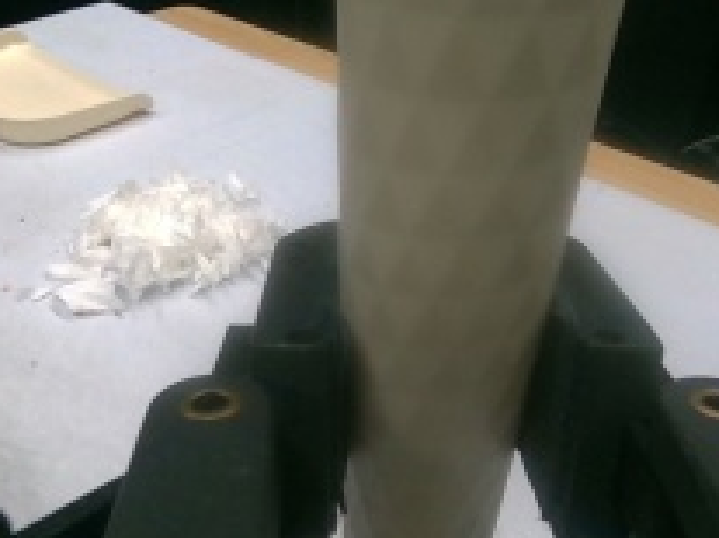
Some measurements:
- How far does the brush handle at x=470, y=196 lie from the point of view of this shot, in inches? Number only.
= 2.7
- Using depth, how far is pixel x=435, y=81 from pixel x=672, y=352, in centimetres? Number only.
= 33.1
